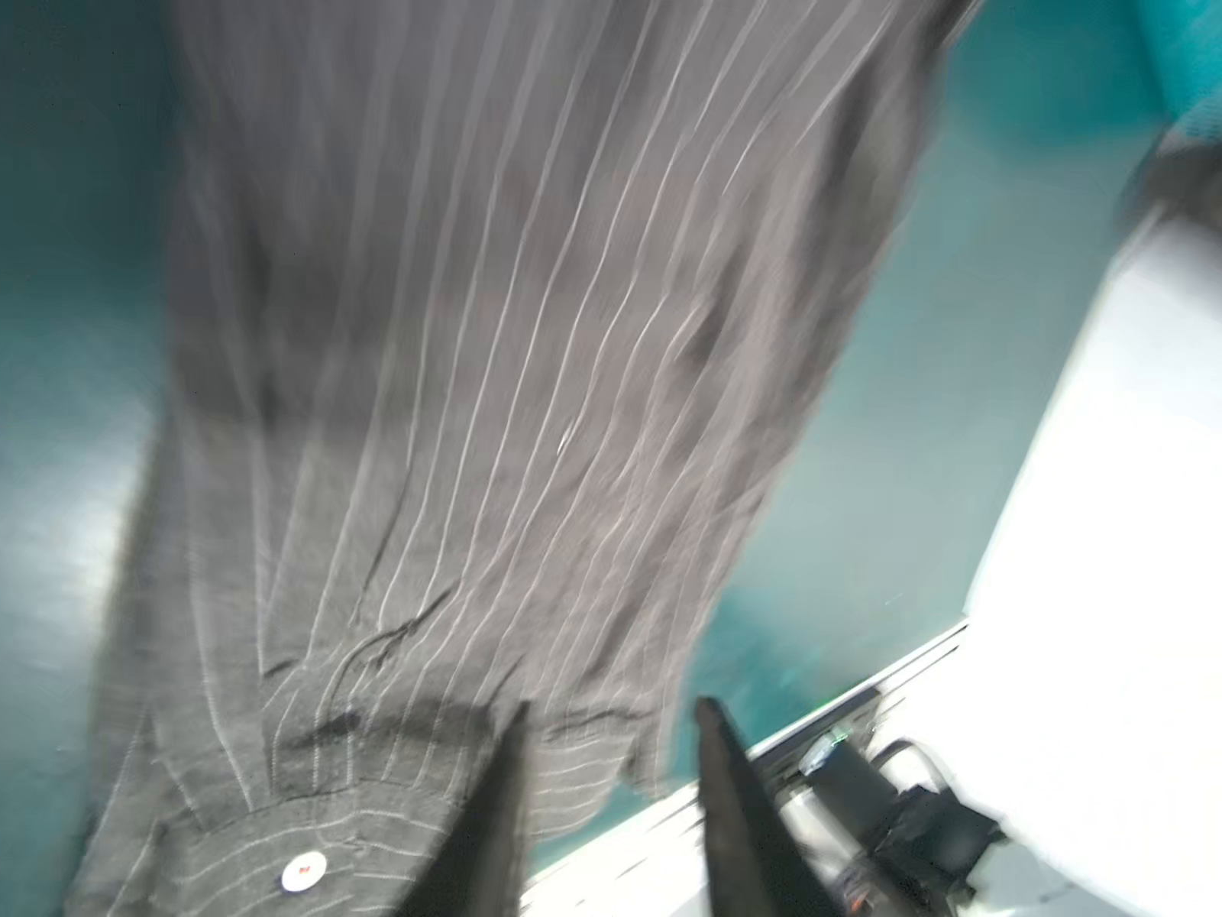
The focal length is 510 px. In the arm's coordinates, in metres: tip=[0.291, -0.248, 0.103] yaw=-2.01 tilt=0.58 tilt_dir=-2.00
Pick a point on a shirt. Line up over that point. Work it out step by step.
Shirt: pixel (495, 358)
Going straight down, the gripper lands at: (459, 516)
Offset right in the picture ≈ 0.015 m
Offset up in the picture ≈ 0.045 m
Picture right, in the arm's axes = (cos(yaw), sin(yaw)) = (cos(-2.01), sin(-2.01)) = (-0.425, -0.905)
Picture up, in the arm's axes = (-sin(yaw), cos(yaw)) = (0.905, -0.425)
Move = offset right × picture right + offset up × picture up = 0.015 × (-0.425, -0.905) + 0.045 × (0.905, -0.425) = (0.034, -0.033) m
Goal = tip + move = (0.291, -0.248) + (0.034, -0.033) = (0.325, -0.281) m
Distance to move = √(0.034² + (-0.033)²) = 0.047 m
Lined up before moving (within 0.02 m)? 0.047 ≥ 0.02, so no
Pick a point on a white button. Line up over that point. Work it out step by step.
White button: pixel (304, 872)
Going straight down, the gripper lands at: (459, 516)
Offset right in the picture ≈ -0.066 m
Offset up in the picture ≈ -0.096 m
Picture right, in the arm's axes = (cos(yaw), sin(yaw)) = (cos(-2.01), sin(-2.01)) = (-0.425, -0.905)
Picture up, in the arm's axes = (-sin(yaw), cos(yaw)) = (0.905, -0.425)
Move = offset right × picture right + offset up × picture up = -0.066 × (-0.425, -0.905) + (-0.096) × (0.905, -0.425) = (-0.059, 0.101) m
Goal = tip + move = (0.291, -0.248) + (-0.059, 0.101) = (0.232, -0.147) m
Distance to move = √((-0.059)² + 0.101²) = 0.117 m
Lined up before moving (within 0.02 m)? 0.117 ≥ 0.02, so no
